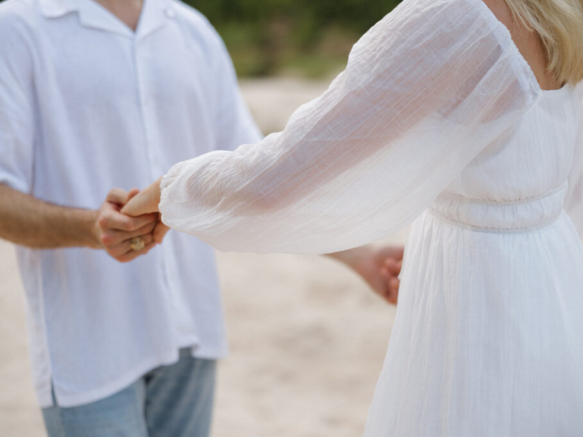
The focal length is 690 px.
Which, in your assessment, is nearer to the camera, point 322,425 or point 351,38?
point 322,425

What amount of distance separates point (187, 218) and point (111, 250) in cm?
28

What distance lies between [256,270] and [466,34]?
12.1 feet

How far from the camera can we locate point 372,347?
3.61 m

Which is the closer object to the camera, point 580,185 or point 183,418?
point 580,185

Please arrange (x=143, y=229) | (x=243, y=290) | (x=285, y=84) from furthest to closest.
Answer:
(x=285, y=84)
(x=243, y=290)
(x=143, y=229)

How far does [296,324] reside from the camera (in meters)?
3.86

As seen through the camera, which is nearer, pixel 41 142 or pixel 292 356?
pixel 41 142

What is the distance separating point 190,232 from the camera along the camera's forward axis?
1.18 meters

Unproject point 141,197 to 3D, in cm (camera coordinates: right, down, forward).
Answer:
(-29, -4, 133)

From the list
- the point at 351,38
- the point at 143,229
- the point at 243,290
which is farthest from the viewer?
the point at 351,38

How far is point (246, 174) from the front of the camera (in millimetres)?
1079

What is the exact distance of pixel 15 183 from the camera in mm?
1477

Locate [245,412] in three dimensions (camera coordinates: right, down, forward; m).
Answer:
(-0.21, 0.89, 3.18)

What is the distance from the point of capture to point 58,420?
5.08ft

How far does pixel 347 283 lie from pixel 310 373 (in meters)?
1.00

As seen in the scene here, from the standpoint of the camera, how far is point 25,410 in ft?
10.4

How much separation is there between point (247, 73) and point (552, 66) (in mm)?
9728

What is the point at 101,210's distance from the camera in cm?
139

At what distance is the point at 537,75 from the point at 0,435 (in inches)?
109

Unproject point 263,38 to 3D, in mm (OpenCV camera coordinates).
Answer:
(-509, -3257, 12447)

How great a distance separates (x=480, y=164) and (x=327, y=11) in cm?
1211

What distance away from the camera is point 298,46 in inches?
472
